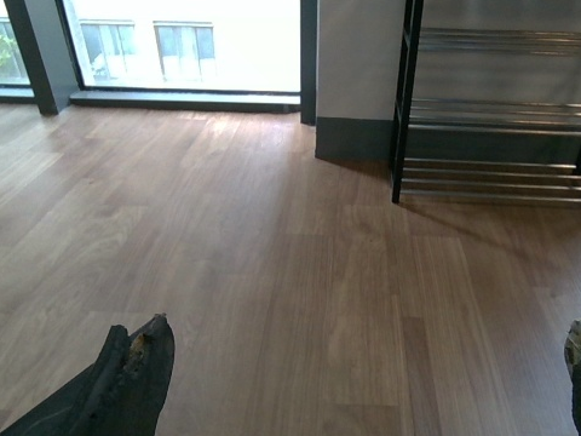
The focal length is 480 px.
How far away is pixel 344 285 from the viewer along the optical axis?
0.895 meters

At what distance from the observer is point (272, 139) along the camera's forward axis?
1.453 meters

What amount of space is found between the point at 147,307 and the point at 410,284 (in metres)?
0.481

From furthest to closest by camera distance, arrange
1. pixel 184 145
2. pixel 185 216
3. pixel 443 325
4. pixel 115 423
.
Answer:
1. pixel 184 145
2. pixel 185 216
3. pixel 443 325
4. pixel 115 423

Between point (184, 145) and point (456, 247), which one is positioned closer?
point (456, 247)

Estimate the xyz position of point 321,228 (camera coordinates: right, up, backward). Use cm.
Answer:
(6.9, -2.3, -106.0)

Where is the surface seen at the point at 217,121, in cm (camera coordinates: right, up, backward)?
(-23.4, 30.9, -158.3)

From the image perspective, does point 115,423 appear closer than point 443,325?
Yes

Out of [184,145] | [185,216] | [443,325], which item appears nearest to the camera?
[443,325]

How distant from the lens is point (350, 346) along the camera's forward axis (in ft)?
2.510

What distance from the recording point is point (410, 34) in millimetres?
913

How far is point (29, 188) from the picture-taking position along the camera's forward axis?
122.8 centimetres

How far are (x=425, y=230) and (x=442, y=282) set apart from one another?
16.8cm

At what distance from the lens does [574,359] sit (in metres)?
0.092

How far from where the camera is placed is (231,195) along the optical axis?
46.46 inches

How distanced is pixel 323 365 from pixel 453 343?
21.5 cm

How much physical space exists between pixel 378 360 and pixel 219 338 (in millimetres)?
260

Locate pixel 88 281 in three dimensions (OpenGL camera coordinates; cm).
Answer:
(-37.9, -12.0, -93.2)

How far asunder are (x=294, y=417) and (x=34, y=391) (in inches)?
15.19

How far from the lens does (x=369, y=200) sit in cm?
113.7

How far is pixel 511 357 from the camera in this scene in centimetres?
72.9

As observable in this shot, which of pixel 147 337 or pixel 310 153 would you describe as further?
pixel 310 153

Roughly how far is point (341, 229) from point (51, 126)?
1051 millimetres
